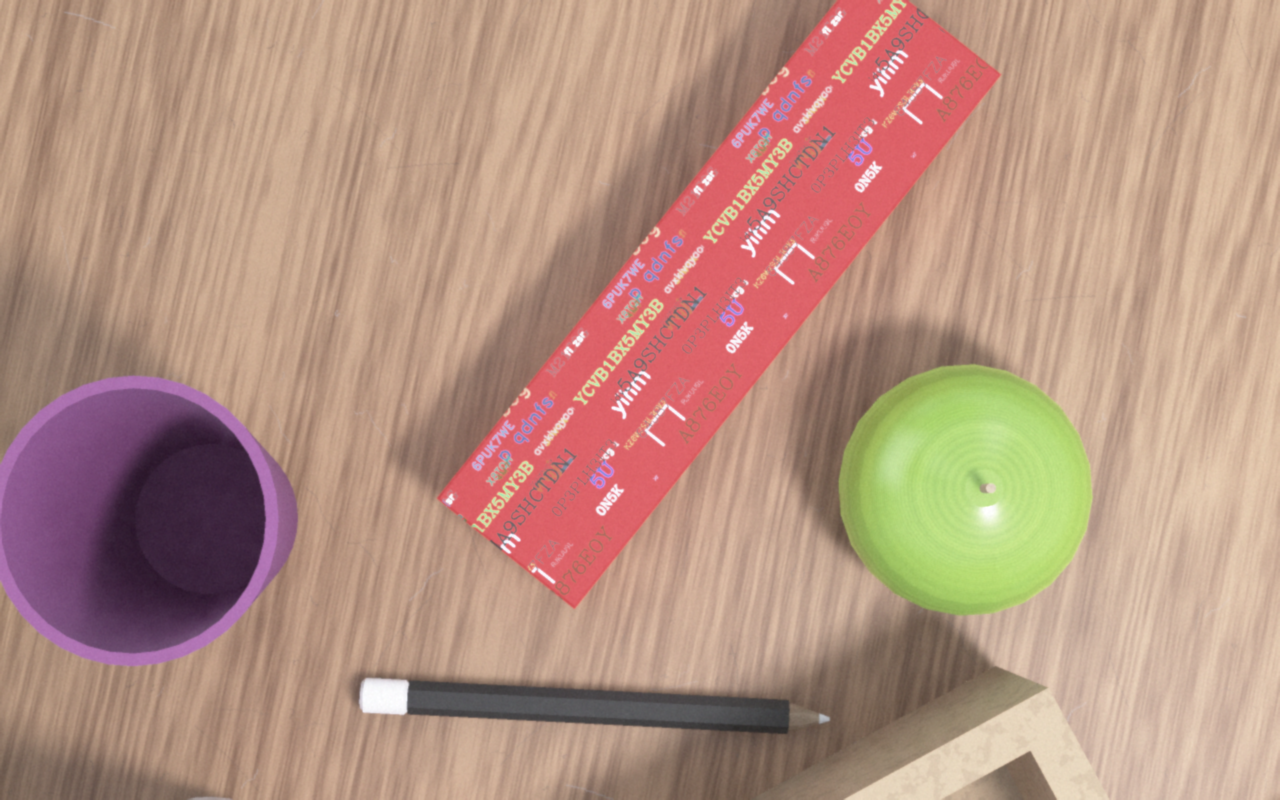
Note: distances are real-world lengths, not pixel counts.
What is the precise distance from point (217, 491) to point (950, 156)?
23.1cm

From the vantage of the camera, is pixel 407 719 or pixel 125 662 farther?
pixel 407 719

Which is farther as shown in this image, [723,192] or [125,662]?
[723,192]

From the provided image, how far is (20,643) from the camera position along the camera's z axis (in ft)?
1.987

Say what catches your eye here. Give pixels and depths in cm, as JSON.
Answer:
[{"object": "box", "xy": [717, 290], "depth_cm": 57.8}, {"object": "cup", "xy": [139, 520], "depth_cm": 60.4}]

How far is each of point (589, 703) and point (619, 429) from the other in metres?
0.081

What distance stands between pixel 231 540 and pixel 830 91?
0.210 meters

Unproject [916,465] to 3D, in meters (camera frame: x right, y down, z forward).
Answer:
(0.072, 0.017, 0.552)

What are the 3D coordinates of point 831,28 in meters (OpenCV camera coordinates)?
(0.052, -0.102, 0.582)

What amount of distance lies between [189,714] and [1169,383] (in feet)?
0.972

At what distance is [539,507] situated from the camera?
0.574 m

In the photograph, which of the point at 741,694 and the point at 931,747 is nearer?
the point at 931,747

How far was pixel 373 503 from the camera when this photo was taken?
609mm

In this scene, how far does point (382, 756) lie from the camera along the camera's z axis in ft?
1.985

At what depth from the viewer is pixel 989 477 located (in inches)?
21.56

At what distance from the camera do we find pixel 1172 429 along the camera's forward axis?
24.09 inches

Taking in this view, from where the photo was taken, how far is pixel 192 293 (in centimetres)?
61.1

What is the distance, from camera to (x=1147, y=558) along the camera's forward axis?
61.0cm
